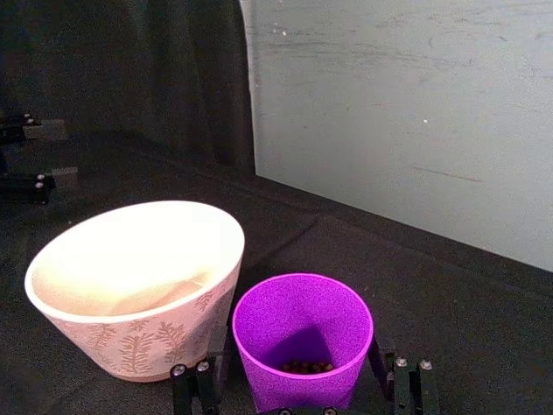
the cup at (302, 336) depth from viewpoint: 169 millimeters
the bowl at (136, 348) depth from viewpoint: 185 millimeters
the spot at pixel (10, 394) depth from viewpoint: 216 millimeters
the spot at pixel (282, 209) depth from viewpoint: 420 millimeters
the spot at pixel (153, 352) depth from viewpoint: 192 millimeters
